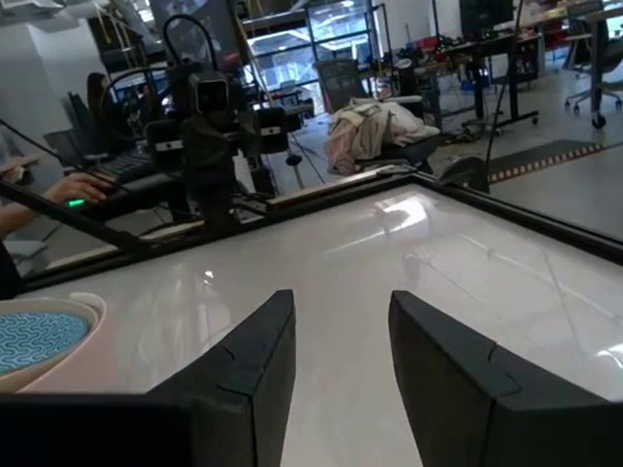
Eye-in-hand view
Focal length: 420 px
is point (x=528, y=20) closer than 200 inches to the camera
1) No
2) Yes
2)

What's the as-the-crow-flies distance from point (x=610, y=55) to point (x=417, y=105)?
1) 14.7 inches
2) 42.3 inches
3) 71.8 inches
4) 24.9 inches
3)

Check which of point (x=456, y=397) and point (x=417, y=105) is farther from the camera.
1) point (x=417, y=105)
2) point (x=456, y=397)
1)

